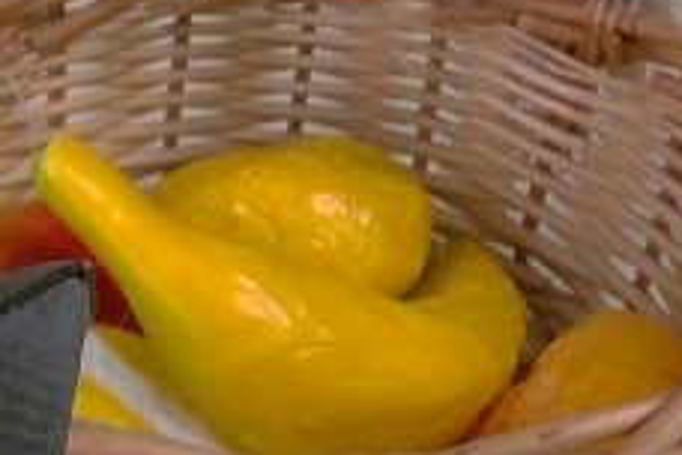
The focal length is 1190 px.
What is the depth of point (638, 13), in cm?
26.5
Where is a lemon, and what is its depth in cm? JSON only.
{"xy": [300, 208], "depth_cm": 25.7}
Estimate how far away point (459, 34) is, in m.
0.29
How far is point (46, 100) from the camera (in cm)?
28.3
